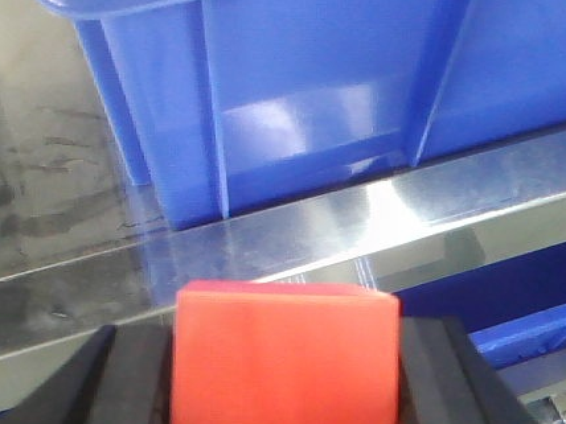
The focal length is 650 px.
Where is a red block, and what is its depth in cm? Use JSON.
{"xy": [284, 382], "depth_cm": 9.6}
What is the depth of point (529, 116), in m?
0.33
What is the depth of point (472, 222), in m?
0.31
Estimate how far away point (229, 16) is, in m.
0.22
